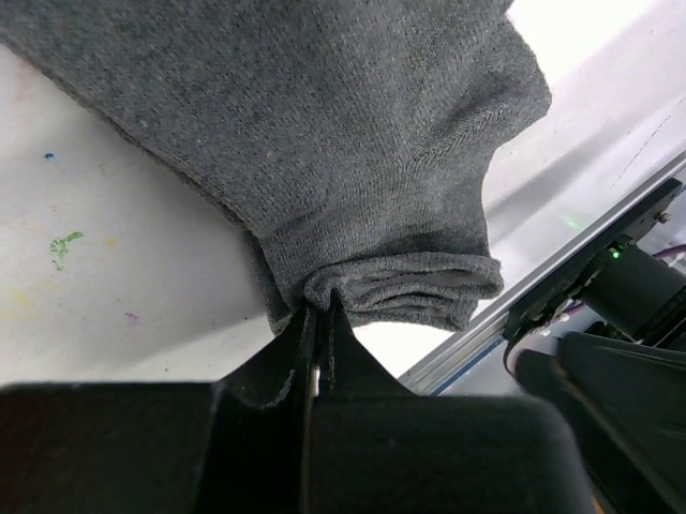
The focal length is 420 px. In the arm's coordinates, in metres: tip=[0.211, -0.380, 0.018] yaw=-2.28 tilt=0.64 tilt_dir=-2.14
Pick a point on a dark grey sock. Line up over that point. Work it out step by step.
Dark grey sock: pixel (341, 125)
Going straight down, the gripper lands at: (312, 294)
Error right in the picture ≈ 0.006 m
Error up in the picture ≈ 0.070 m
Picture right, in the arm's axes = (cos(yaw), sin(yaw)) = (cos(-2.28), sin(-2.28)) = (-0.651, -0.759)
Picture up, in the arm's axes = (-sin(yaw), cos(yaw)) = (0.759, -0.651)
Move = error right × picture right + error up × picture up = 0.006 × (-0.651, -0.759) + 0.070 × (0.759, -0.651) = (0.049, -0.050) m
Goal = tip + move = (0.211, -0.380) + (0.049, -0.050) = (0.260, -0.430) m
Length of the move = √(0.049² + (-0.050)²) = 0.070 m
Lined up to begin with (within 0.02 m)? 0.070 ≥ 0.02, so no
